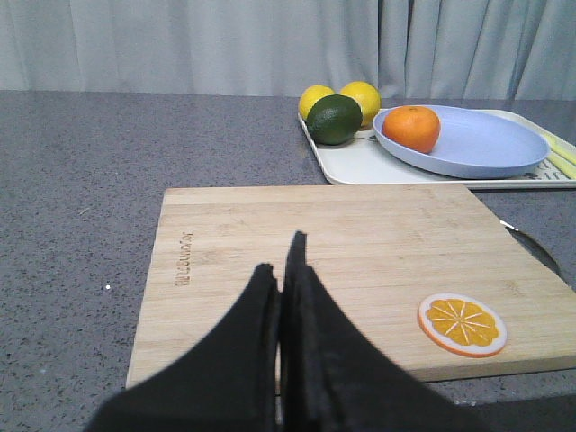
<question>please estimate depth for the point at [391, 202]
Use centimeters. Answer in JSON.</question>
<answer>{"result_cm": 45.8}</answer>
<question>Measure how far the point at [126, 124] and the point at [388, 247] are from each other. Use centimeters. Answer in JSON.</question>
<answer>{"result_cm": 44.7}</answer>
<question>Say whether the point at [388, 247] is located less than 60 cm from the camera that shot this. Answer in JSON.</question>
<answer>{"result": true}</answer>
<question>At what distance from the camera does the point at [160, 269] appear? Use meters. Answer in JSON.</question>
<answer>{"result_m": 0.343}</answer>
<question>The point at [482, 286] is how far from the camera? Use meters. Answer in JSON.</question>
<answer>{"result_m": 0.348}</answer>
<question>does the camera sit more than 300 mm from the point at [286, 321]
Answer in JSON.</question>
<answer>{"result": false}</answer>
